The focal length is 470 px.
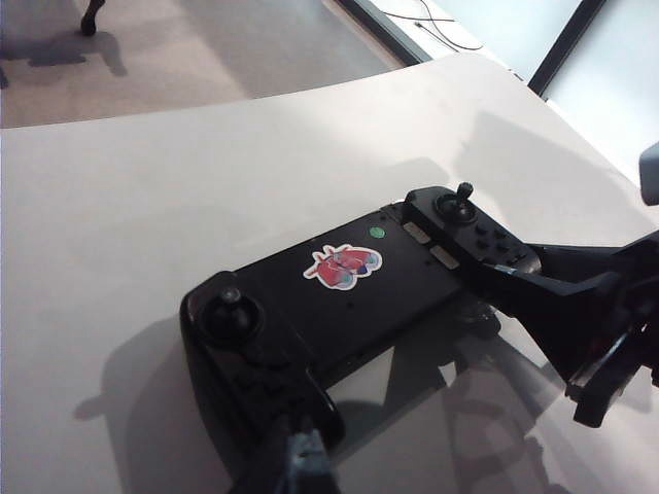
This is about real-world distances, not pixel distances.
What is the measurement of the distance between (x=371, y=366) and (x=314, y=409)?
7.2 cm

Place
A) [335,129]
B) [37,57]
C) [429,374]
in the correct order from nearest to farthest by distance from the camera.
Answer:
[429,374] < [335,129] < [37,57]

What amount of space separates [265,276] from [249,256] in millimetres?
48

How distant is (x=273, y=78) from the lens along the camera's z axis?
1.661 m

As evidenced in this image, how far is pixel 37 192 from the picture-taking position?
0.286 meters

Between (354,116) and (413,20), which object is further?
(413,20)

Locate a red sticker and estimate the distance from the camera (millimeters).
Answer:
(342, 266), 280 millimeters

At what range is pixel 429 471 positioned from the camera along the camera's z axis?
249 millimetres

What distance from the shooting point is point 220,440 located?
230 millimetres

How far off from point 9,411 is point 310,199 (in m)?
0.217

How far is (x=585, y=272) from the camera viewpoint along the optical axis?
0.283 metres

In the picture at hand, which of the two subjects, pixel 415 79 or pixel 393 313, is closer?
pixel 393 313

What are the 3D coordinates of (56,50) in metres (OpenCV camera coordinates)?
(-0.874, -0.613, 1.452)

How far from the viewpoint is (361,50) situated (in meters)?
1.946

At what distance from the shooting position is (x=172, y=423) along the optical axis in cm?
22.8

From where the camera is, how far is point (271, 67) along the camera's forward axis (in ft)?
5.588

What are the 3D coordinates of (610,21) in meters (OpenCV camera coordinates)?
(0.713, -0.597, 1.228)

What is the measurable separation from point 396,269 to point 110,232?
17.5 cm
